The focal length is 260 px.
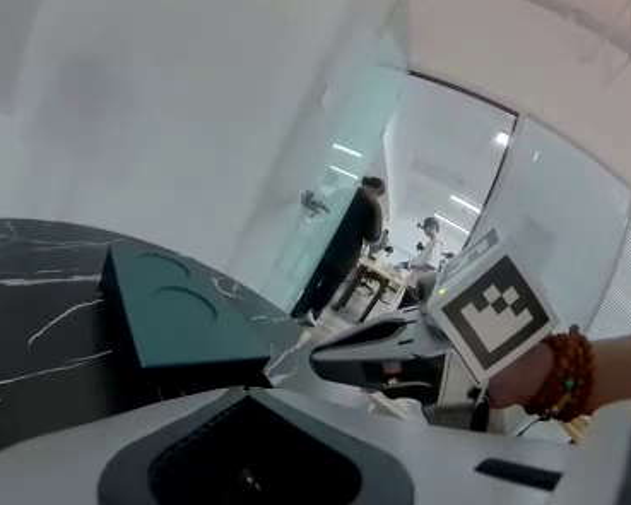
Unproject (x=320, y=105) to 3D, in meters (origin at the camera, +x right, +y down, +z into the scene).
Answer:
(0.047, -0.645, 1.077)

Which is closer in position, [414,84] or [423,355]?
[423,355]

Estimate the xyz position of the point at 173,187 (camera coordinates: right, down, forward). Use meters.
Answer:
(-0.374, -0.183, 0.613)

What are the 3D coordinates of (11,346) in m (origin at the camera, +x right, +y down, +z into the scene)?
(-0.277, 0.090, 0.124)

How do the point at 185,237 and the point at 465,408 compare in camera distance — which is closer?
the point at 465,408

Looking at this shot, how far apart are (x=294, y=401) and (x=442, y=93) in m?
2.492

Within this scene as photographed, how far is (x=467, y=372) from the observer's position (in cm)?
15.6

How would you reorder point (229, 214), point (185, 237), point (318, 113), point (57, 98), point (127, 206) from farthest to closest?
point (318, 113) → point (229, 214) → point (185, 237) → point (127, 206) → point (57, 98)

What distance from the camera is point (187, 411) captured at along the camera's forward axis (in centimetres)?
7.4

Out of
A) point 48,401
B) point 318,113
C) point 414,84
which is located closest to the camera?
point 48,401

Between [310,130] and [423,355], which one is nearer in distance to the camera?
[423,355]

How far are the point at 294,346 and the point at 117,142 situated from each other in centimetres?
56.1

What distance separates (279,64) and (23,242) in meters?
0.865

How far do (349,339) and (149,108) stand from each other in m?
0.591

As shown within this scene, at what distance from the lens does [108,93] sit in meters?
0.347

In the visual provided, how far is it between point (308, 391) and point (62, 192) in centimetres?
59.0

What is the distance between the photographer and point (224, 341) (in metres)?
0.249

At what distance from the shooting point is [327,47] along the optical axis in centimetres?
92.0

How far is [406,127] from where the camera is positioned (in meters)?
2.653

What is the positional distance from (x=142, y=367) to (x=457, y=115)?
2713mm

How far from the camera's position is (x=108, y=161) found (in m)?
0.413

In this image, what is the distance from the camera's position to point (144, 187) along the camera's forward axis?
527mm

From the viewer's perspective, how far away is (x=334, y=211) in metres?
1.758
